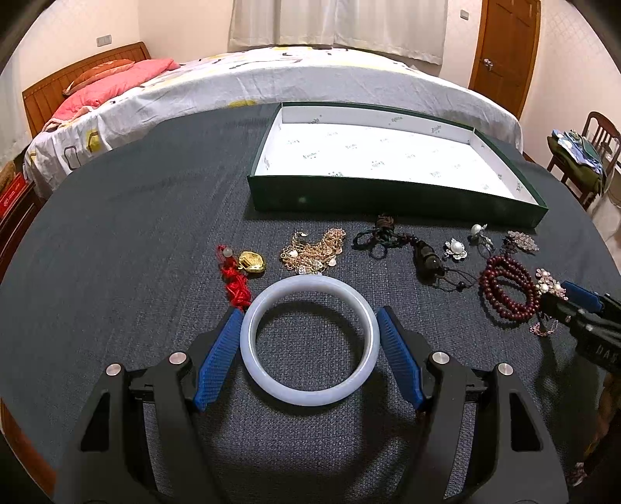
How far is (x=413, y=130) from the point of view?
12.67 inches

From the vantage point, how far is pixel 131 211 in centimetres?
20.1

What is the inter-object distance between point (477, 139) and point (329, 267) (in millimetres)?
360

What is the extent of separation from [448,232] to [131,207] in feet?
1.051

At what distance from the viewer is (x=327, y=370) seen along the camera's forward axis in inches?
4.67

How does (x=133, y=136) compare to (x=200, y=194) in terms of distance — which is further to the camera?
(x=133, y=136)

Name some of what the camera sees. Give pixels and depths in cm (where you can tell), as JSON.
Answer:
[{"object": "bed", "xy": [311, 85], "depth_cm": 46.5}, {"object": "open box", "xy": [388, 198], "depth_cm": 18.1}, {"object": "pale bangle", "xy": [309, 396]}, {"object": "desk", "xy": [117, 240], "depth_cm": 17.5}]

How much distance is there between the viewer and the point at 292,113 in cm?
31.4

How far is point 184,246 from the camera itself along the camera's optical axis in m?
0.172

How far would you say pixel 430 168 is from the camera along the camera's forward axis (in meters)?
0.254

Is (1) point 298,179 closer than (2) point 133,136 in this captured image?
Yes

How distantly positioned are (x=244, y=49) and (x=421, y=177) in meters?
1.908

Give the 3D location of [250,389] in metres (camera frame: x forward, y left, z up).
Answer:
(0.110, 0.032, -0.075)

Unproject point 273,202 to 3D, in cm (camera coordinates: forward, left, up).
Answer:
(18.8, 3.0, 3.9)

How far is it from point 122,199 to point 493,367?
38.7 cm

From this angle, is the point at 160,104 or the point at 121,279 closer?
the point at 121,279

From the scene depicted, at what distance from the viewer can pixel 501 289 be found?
0.459ft

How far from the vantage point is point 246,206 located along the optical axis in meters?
0.202
